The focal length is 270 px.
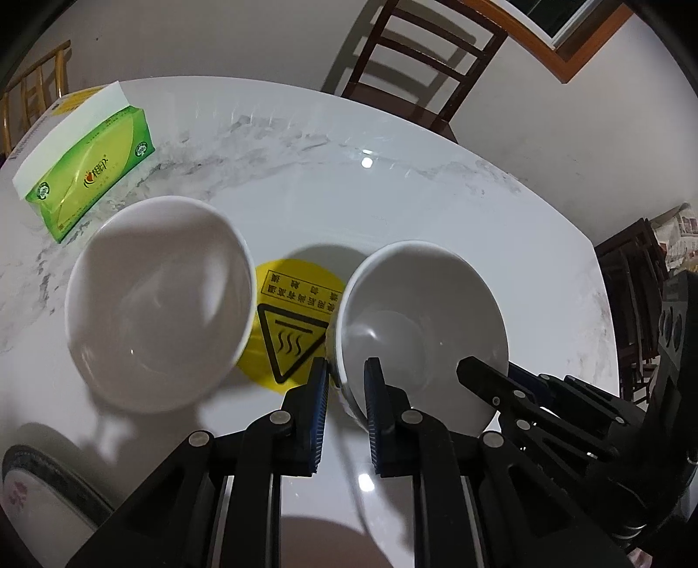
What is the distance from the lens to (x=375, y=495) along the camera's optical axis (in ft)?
0.513

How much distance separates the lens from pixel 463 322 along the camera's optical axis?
0.170 metres

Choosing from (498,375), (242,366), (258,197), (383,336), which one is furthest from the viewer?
(258,197)

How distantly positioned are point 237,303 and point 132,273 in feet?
0.262

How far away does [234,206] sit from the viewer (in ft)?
0.651

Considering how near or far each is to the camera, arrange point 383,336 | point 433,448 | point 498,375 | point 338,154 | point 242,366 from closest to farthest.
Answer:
point 433,448, point 498,375, point 242,366, point 383,336, point 338,154

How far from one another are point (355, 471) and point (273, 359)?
0.098m

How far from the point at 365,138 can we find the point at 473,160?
19.4 cm

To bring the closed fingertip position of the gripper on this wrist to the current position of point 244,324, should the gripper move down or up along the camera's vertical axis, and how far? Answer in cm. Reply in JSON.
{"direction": "up", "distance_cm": 2.2}

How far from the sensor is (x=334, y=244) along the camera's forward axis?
8.48 inches

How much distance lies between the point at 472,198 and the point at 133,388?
0.388 meters

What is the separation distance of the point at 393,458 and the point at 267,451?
0.115 ft

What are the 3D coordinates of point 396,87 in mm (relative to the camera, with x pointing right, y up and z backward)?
(169, 718, -699)

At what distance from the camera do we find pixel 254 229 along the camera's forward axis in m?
0.197

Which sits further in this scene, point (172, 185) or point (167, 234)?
point (172, 185)

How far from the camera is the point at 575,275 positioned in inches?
14.30

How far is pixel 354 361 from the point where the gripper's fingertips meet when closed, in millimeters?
43

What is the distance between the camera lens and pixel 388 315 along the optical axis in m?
0.189

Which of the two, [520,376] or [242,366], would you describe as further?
[242,366]

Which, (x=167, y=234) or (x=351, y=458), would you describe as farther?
(x=351, y=458)

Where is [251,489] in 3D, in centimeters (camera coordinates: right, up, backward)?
(-2.2, -4.5, -4.8)

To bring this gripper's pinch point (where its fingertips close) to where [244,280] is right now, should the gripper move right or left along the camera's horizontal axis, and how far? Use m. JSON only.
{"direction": "left", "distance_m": 0.052}

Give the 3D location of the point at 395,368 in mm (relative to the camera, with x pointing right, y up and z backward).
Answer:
(34, -49, -181)

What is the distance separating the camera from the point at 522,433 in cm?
8.0

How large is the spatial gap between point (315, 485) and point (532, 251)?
1.283ft

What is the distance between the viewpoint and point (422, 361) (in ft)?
0.619

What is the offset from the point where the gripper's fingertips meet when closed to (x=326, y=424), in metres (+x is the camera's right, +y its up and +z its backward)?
(-0.014, -0.051, -0.036)
